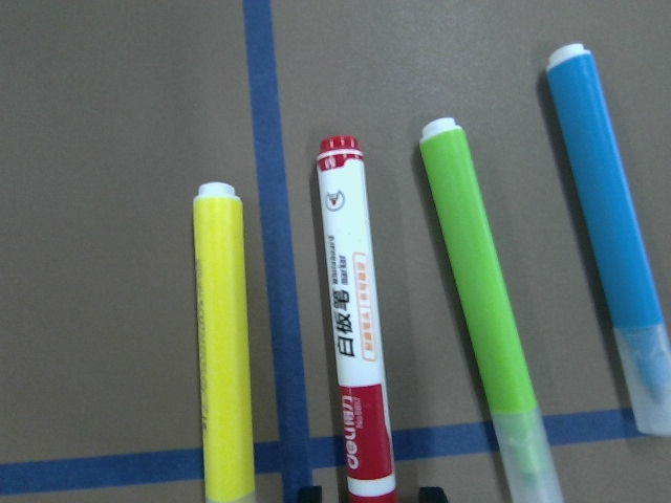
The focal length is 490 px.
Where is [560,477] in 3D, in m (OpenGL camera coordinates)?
(0.076, -0.076, -0.164)

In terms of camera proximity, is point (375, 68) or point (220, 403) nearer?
point (220, 403)

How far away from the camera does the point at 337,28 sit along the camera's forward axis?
6.93 inches

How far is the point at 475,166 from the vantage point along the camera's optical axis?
6.81 inches

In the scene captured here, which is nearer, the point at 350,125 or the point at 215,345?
the point at 215,345

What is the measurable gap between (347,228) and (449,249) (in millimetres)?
36

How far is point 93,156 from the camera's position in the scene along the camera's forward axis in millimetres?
168

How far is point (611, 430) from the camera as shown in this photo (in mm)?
166

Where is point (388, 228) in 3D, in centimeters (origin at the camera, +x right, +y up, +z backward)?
(1.8, 0.9, -17.0)

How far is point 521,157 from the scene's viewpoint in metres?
0.174

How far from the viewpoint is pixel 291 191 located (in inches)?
6.69

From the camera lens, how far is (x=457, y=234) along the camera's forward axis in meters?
0.159

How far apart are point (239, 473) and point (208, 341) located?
0.136 ft

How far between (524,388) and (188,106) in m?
0.147

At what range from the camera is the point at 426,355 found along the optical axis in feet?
0.546

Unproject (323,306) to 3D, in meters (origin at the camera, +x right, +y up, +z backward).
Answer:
(-0.004, -0.018, -0.167)

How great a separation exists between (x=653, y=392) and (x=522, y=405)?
0.045 metres

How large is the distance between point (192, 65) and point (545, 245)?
14.0 cm

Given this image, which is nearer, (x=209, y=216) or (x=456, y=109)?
(x=209, y=216)

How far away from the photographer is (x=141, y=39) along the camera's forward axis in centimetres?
17.3

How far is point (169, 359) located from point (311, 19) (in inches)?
5.12
